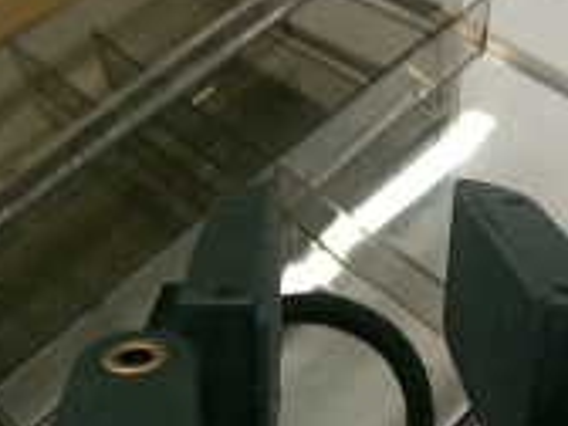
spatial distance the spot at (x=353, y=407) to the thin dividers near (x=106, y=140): 4.3 inches
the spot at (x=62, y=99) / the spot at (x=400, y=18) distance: 5.0 inches
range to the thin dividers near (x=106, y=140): 5.9 inches
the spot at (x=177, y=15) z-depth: 11.1 inches
